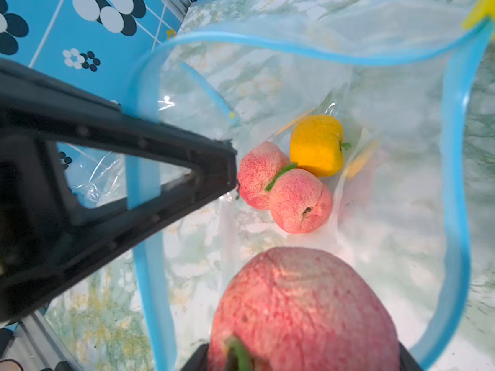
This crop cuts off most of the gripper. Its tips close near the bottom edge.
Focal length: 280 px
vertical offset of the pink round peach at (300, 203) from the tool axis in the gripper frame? down 4.0 cm
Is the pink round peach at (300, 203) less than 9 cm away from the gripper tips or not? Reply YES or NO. NO
